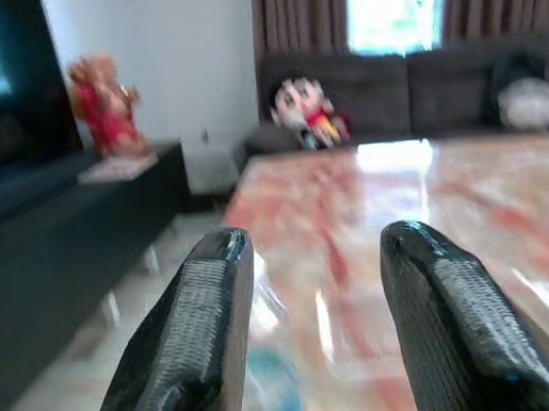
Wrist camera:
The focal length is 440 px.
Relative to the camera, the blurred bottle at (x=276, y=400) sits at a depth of 0.222m.
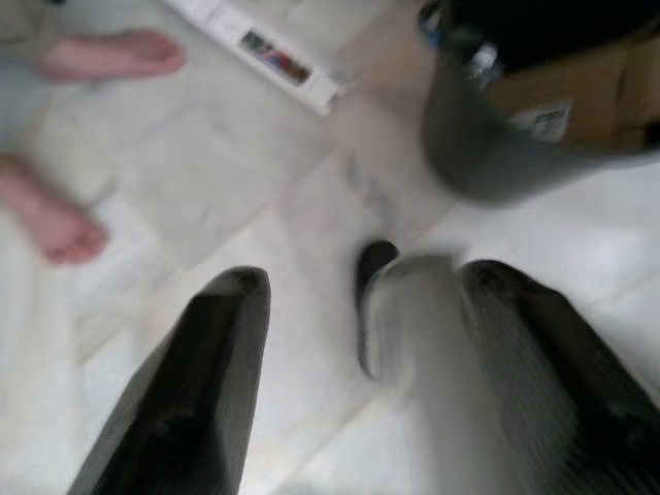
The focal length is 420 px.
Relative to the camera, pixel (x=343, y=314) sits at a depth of 0.629m.
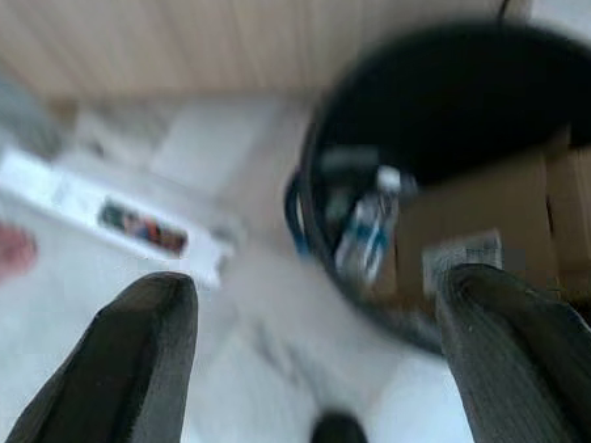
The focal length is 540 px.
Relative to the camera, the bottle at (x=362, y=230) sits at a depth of 0.649m.
